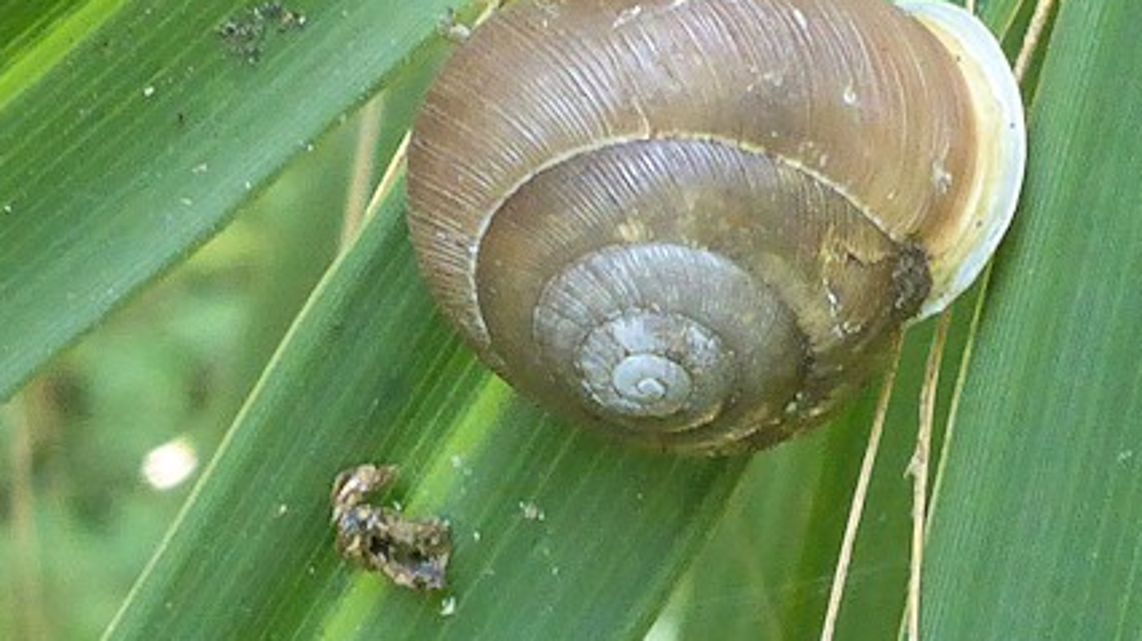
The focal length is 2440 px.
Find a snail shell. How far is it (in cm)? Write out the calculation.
Location: (709, 186)
Endpoints: (414, 240), (1020, 138)
Size in pixels = √((1020 − 414)² + (240 − 138)²) = 615 px
True size ≈ 2.5 cm
Depth = focal length × true size / size in pixels = 2440 × 2.5 / 615 = 9.9 cm
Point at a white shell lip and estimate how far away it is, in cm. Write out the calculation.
Location: (1003, 140)
Endpoints: (969, 9), (979, 274)
Size in pixels = √((979 − 969)² + (274 − 9)²) = 265 px
True size ≈ 1.1 cm
Depth = focal length × true size / size in pixels = 2440 × 1.1 / 265 = 10.1 cm
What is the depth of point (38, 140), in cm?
10.0
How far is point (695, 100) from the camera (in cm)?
9.8
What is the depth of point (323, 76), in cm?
10.1
